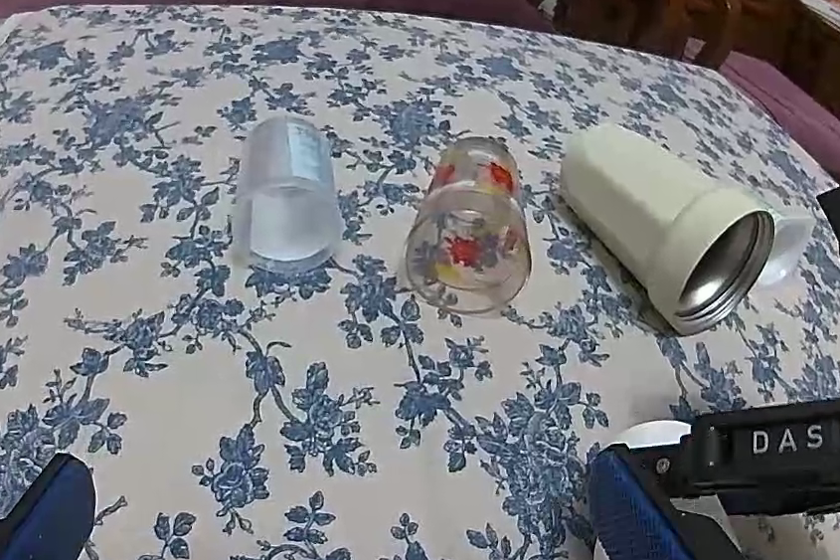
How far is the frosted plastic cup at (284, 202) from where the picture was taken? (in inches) 12.9 inches
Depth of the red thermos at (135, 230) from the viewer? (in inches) not found
